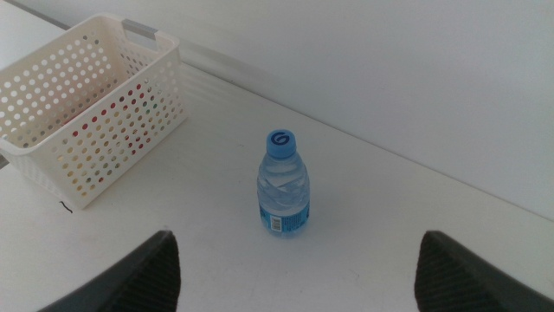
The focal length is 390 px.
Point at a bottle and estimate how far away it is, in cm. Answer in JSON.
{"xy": [283, 180], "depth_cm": 43.1}
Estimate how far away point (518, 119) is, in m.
0.461
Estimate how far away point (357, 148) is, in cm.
62.4
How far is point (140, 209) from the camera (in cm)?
55.8
